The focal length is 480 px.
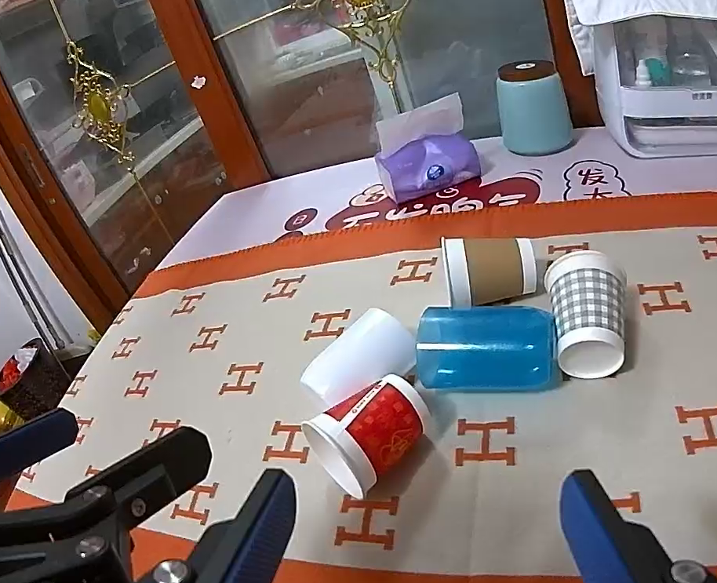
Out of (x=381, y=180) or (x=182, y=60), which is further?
(x=182, y=60)

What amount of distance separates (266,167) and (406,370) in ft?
2.340

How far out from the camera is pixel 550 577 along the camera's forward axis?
241 millimetres

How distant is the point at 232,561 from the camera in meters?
0.080

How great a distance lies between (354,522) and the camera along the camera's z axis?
1.065 feet

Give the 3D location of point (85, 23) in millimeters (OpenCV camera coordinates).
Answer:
(-996, -969, 1314)

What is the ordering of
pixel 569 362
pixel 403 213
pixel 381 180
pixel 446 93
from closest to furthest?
pixel 569 362, pixel 403 213, pixel 381 180, pixel 446 93

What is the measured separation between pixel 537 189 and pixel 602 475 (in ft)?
1.390

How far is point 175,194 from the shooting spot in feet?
4.153

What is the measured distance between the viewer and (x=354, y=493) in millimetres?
335

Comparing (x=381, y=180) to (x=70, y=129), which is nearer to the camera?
(x=381, y=180)

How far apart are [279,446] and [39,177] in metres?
1.246

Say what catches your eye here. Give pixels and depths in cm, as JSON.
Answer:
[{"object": "white cup", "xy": [360, 352], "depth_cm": 39.1}, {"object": "red paper cup", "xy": [372, 435], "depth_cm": 31.7}, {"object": "brown-sleeved cup", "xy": [491, 270], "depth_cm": 42.3}, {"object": "blue translucent cup", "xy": [485, 348], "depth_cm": 35.0}, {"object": "grey checked cup", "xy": [587, 313], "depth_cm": 32.8}]

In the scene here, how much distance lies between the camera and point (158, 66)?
3.106ft

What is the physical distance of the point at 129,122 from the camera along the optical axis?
103.8 cm

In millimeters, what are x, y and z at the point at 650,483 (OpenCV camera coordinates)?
(195, 127, 260)

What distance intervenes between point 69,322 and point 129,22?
3.439ft

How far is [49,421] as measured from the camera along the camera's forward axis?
0.608 ft
